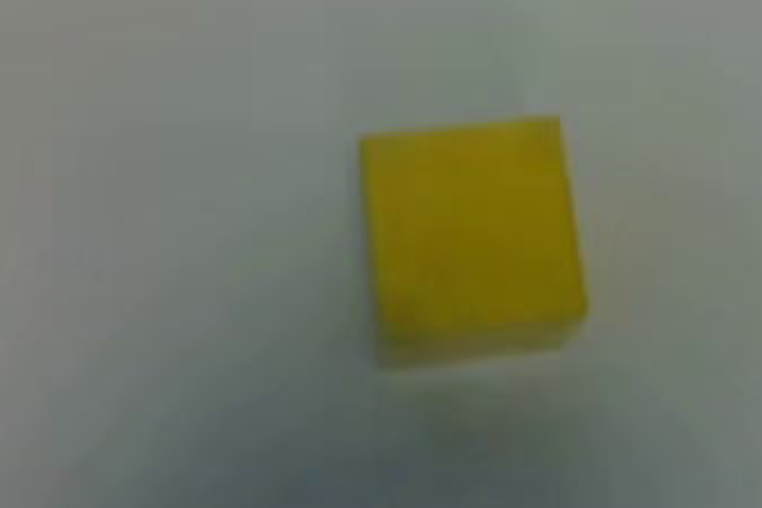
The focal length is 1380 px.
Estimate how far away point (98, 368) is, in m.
0.310
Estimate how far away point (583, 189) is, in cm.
32.6
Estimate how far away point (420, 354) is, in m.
0.297
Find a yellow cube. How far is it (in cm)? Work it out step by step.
Pixel: (470, 205)
Opposite edges: (462, 128), (487, 351)
Size in pixels = √((487 − 462)² + (351 − 128)²) = 224 px
Real size ≈ 4.7 cm
Distance from the camera = focal length × real size / size in pixels = 1380 × 4.7 / 224 = 29.0 cm
